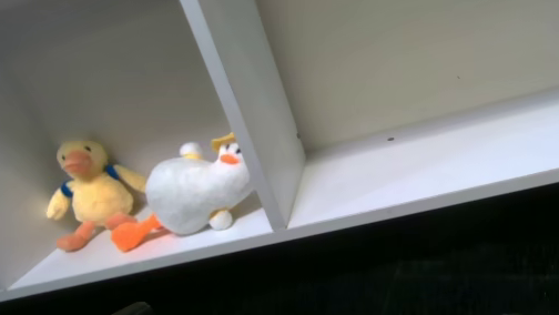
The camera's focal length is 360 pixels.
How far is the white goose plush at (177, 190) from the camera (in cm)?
34.6
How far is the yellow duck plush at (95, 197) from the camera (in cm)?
43.4
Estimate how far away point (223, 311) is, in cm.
38.6
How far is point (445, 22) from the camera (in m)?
0.423
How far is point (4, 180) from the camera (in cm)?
39.5
